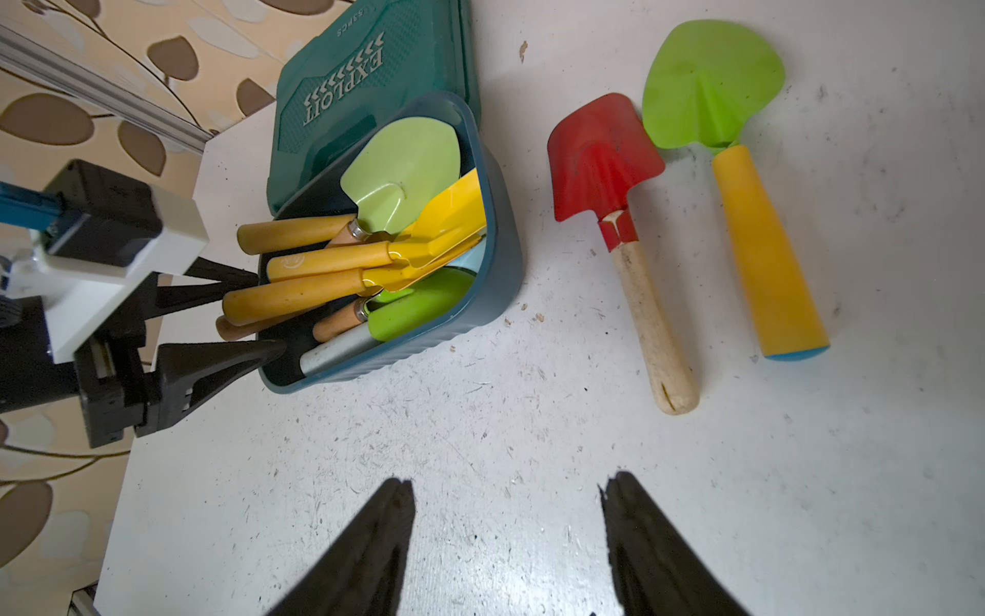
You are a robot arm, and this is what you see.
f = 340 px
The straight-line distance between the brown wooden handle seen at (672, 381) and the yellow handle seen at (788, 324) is 56 millimetres.
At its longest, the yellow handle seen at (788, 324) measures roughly 100 millimetres.
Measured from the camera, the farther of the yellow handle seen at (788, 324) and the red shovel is the red shovel.
